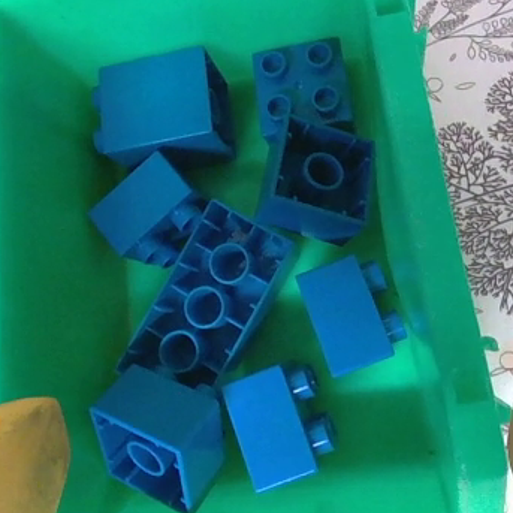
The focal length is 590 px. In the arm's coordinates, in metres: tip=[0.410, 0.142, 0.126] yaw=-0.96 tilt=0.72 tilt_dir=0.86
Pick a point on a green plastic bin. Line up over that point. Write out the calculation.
Green plastic bin: pixel (23, 216)
Spot straight below the gripper: (351, 384)
Gap right in the picture: about -0.080 m
Gap up in the picture: about 0.046 m
Picture right, in the arm's axes = (cos(yaw), sin(yaw)) = (cos(-0.96), sin(-0.96)) = (0.574, -0.819)
Picture up, in the arm's axes = (-sin(yaw), cos(yaw)) = (0.819, 0.574)
Move = gap right * picture right + gap up * picture up = -0.080 * (0.574, -0.819) + 0.046 * (0.819, 0.574) = (-0.008, 0.092) m
Goal = tip + move = (0.410, 0.142) + (-0.008, 0.092) = (0.402, 0.234) m
Distance to move = sqrt((-0.008)^2 + 0.092^2) = 0.092 m
Lined up already (within 0.02 m)? 0.092 >= 0.02, so no
